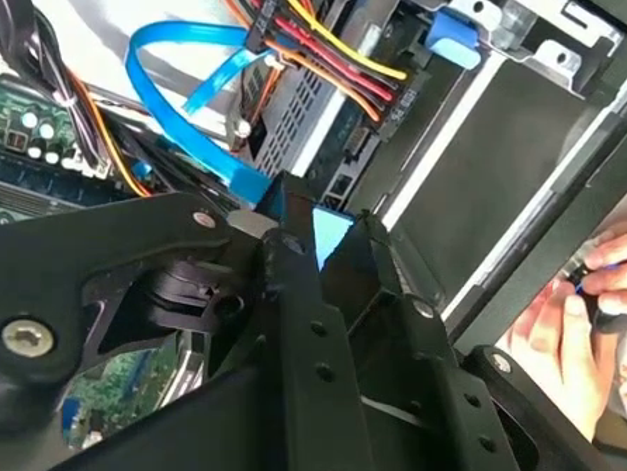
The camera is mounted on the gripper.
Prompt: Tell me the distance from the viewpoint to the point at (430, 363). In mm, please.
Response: approximately 99 millimetres

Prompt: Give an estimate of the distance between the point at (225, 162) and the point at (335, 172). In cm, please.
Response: approximately 5.0 centimetres

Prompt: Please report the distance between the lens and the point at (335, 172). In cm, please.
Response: approximately 19.5 centimetres

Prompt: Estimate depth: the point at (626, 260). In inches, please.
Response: approximately 16.6 inches

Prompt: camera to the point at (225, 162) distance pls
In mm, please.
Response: approximately 156 millimetres

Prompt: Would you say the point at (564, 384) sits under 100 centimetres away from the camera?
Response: yes

